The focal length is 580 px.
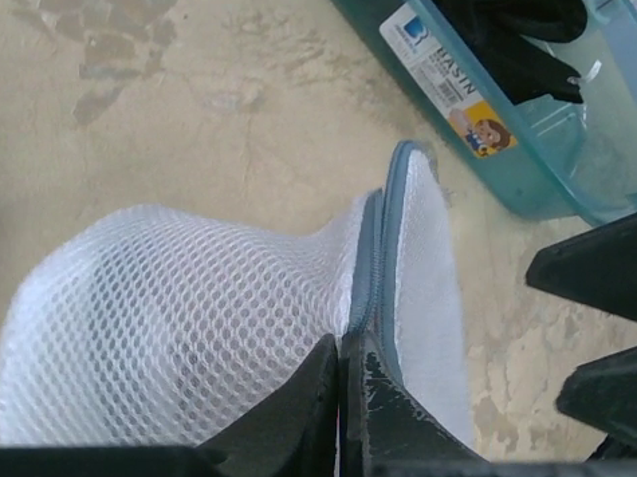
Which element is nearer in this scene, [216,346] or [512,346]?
[216,346]

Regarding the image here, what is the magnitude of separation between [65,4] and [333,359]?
304 mm

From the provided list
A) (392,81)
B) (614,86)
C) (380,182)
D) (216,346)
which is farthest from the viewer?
(614,86)

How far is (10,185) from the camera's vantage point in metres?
0.30

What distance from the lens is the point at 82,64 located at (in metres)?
0.34

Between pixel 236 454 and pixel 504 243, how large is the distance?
0.42m

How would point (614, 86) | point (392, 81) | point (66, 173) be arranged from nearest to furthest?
1. point (66, 173)
2. point (392, 81)
3. point (614, 86)

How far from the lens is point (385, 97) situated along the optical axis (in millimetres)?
442

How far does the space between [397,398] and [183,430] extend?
87 mm

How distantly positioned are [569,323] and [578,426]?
3.37 inches

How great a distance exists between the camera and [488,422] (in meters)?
0.41

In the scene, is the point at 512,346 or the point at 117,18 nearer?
the point at 117,18

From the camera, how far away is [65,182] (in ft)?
1.04

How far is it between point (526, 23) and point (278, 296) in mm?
414

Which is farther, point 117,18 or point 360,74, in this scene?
point 360,74

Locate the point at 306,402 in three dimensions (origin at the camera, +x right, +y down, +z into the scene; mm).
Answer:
(-2, 28, 99)

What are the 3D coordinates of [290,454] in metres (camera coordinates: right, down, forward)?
(-0.003, 0.027, 0.073)

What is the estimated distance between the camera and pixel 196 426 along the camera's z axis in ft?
0.54

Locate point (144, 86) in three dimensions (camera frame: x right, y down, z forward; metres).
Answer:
(-0.101, -0.089, 0.351)

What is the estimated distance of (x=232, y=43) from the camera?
38.8 cm

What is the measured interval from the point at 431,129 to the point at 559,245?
0.922 feet

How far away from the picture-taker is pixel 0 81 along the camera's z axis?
31.5 centimetres

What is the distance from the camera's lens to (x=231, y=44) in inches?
15.27
